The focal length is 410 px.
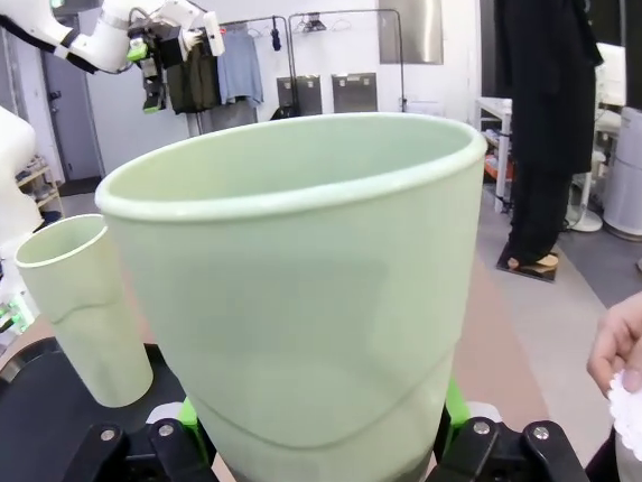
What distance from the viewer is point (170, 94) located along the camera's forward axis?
3.434 meters

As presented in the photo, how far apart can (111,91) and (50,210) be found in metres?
1.385

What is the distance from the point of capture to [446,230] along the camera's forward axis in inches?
2.61

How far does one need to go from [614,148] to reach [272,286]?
3267 millimetres

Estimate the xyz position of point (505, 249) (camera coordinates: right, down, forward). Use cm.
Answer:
(106.5, 4.3, 218.2)

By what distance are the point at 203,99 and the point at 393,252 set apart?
3.810m

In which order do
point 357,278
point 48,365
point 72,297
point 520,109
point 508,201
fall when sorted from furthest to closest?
point 508,201 > point 520,109 > point 48,365 > point 72,297 > point 357,278

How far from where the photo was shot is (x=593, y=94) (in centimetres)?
147.0

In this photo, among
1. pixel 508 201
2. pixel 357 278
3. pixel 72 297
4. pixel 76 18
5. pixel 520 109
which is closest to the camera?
pixel 357 278

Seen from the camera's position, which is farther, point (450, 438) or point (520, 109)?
point (520, 109)

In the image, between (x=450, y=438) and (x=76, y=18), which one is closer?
(x=450, y=438)

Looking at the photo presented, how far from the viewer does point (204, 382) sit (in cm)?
7.5

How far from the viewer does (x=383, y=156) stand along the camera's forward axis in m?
0.114

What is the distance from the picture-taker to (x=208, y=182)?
0.113 meters

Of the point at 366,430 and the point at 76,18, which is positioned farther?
the point at 76,18

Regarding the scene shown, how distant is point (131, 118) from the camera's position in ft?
12.219

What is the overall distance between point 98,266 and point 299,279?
25.9 cm

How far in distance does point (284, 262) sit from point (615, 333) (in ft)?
0.902

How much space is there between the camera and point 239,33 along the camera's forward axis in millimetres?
3338

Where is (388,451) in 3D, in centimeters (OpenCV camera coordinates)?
(1.6, 4.9, 8.5)

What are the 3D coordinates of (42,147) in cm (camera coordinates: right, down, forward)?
(-320.8, -110.6, 383.6)

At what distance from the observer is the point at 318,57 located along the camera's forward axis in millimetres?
3538

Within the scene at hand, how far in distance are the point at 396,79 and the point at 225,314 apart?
3931mm
